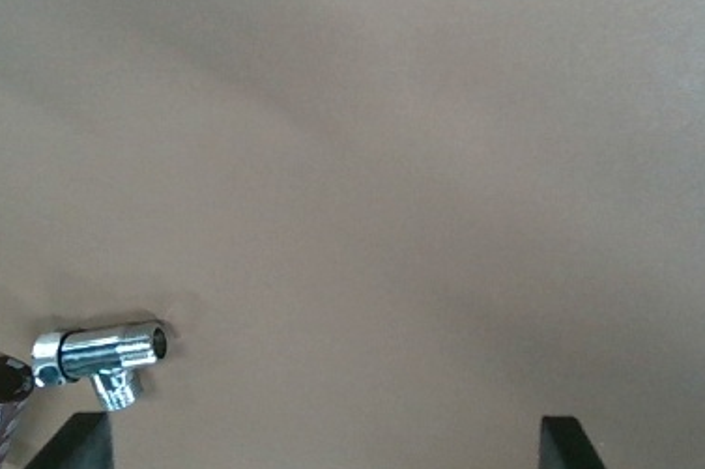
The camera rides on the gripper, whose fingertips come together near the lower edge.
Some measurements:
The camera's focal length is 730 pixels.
forward gripper travel left to the chrome fitting @ column 98, row 350 (cm): 16
the chrome fitting @ column 98, row 350 lateral offset from jaws (cm; count right as positive): -11
